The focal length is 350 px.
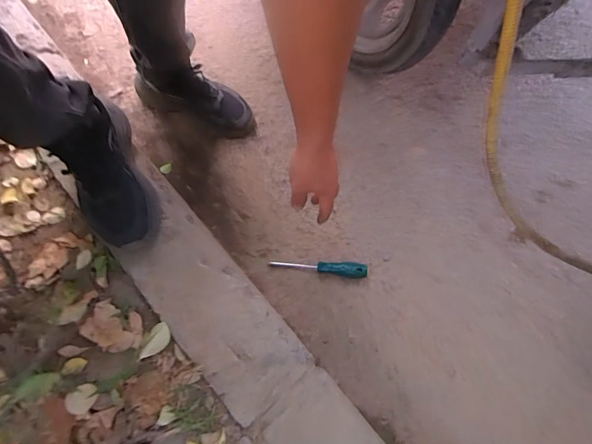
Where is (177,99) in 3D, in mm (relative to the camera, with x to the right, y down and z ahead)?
(-250, -258, 730)

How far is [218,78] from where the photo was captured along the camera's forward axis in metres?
0.817

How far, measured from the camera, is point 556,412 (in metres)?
0.615

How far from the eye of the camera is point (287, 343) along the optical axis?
1.690ft

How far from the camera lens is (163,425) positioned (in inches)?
18.40

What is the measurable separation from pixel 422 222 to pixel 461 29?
1.857 ft

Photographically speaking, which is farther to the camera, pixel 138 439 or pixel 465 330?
pixel 465 330

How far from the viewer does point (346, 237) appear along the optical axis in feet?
2.335

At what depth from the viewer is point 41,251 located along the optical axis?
55.7cm

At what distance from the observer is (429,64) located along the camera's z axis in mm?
857

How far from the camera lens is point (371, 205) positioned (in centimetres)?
73.1

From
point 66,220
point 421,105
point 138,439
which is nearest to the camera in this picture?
point 138,439

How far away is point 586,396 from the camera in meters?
0.630

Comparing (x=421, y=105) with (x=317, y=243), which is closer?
(x=317, y=243)

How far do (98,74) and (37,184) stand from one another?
35.7cm

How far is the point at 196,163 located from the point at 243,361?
0.434 metres

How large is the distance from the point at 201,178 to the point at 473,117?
63.9 centimetres

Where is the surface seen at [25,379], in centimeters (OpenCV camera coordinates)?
(-37.4, 21.7, 48.1)

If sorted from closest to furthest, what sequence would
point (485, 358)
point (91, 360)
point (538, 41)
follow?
1. point (91, 360)
2. point (485, 358)
3. point (538, 41)

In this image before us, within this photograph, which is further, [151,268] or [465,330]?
[465,330]

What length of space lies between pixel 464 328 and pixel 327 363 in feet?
0.905

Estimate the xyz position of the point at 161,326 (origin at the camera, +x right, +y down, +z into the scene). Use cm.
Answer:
(-19.8, 15.4, 51.1)

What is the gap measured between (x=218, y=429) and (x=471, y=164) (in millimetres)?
708
